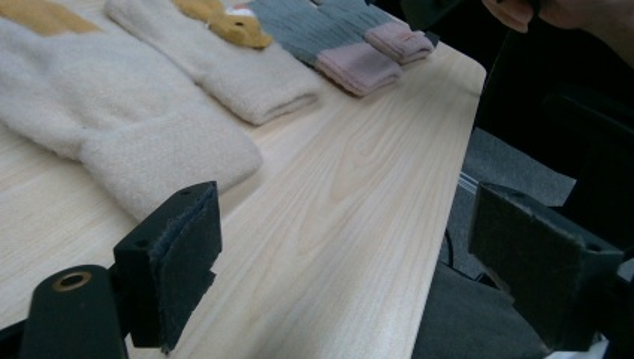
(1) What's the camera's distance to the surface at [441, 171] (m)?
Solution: 0.24 meters.
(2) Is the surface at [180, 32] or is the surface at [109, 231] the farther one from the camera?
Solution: The surface at [180, 32].
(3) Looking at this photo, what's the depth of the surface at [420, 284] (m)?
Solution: 0.17 meters.
